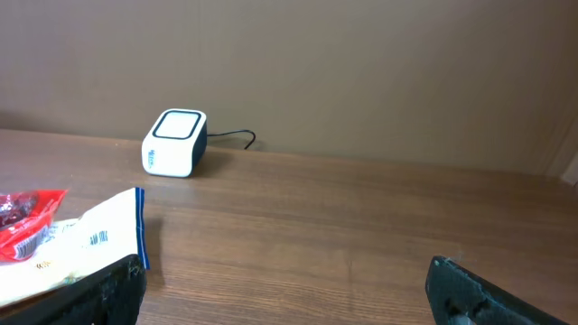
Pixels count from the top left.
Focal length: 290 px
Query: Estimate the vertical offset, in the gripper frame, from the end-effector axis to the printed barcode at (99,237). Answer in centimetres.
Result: Down by 12.5 cm.
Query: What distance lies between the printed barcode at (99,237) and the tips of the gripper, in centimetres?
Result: 28.5 cm.
